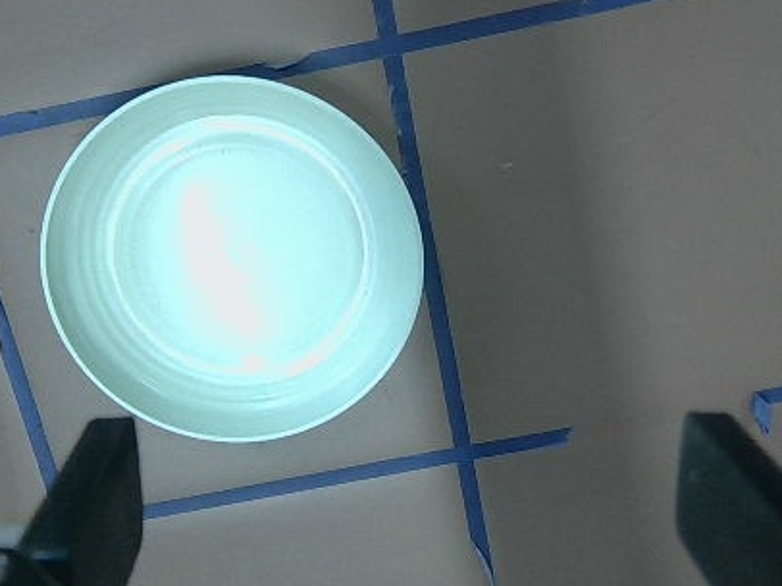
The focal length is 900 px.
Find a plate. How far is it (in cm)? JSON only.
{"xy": [232, 236], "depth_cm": 47.9}
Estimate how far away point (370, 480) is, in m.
0.525
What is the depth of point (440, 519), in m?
0.532
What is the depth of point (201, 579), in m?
0.543
